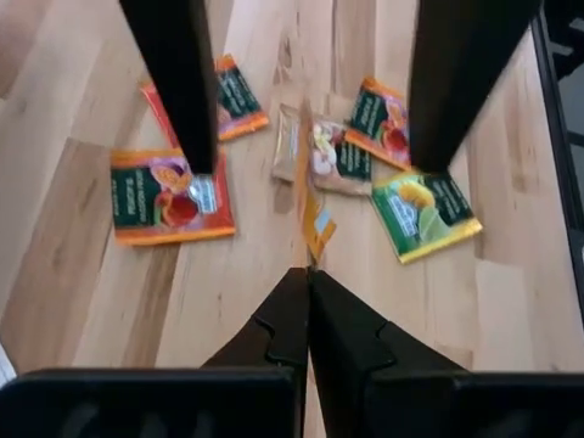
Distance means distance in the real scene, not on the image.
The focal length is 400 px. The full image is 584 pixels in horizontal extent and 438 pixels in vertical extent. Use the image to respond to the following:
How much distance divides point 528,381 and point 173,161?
25.7 centimetres

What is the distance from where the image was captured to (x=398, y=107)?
330 mm

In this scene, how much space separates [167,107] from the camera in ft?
0.228

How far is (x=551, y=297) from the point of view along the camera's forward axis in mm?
316

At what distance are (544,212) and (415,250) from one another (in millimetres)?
141

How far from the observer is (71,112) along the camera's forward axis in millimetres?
263

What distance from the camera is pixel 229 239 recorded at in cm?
26.2

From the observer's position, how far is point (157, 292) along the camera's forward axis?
0.238 m

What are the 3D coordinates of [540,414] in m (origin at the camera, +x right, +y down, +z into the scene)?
(0.023, 0.018, 0.037)

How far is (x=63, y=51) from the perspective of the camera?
27.8cm

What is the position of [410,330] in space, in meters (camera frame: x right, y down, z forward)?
(0.082, 0.077, 0.274)

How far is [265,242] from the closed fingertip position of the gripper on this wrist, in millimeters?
160

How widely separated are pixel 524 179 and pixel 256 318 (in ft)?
1.166

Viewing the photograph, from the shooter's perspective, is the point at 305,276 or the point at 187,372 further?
the point at 305,276

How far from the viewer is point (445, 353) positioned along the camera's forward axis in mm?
275

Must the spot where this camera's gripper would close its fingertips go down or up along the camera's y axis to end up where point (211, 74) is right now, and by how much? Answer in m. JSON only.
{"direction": "up", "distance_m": 0.047}

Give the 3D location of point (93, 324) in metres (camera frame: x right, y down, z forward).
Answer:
(-0.115, 0.061, 0.222)

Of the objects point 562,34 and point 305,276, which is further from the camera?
point 562,34

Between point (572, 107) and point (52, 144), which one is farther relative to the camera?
point (572, 107)

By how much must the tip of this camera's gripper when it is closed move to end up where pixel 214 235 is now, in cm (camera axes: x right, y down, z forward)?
(-5.7, -0.9, 14.7)

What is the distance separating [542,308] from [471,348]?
0.076 meters

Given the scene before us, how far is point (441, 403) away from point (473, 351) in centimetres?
27.6

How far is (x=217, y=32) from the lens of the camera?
1.050ft

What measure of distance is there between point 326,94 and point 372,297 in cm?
16.8

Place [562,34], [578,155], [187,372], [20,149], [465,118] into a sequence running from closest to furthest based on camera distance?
[187,372]
[465,118]
[20,149]
[562,34]
[578,155]

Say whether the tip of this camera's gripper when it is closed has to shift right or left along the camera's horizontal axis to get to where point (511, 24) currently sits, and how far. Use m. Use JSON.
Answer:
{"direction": "right", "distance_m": 0.029}

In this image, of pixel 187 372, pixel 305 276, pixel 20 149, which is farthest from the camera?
pixel 20 149
